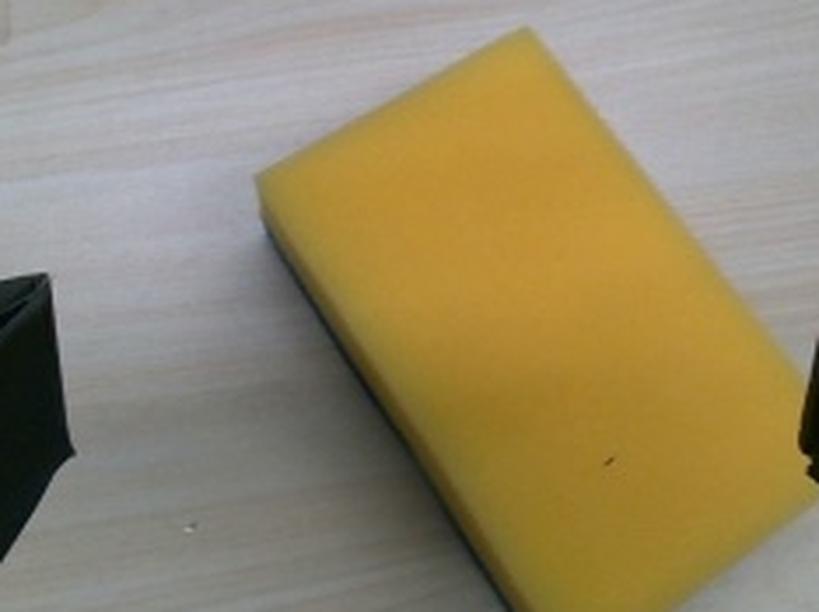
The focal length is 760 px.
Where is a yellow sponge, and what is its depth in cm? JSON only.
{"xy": [582, 379], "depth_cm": 14.9}
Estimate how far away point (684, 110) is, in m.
0.206
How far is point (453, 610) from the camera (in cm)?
16.7
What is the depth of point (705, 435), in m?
0.147
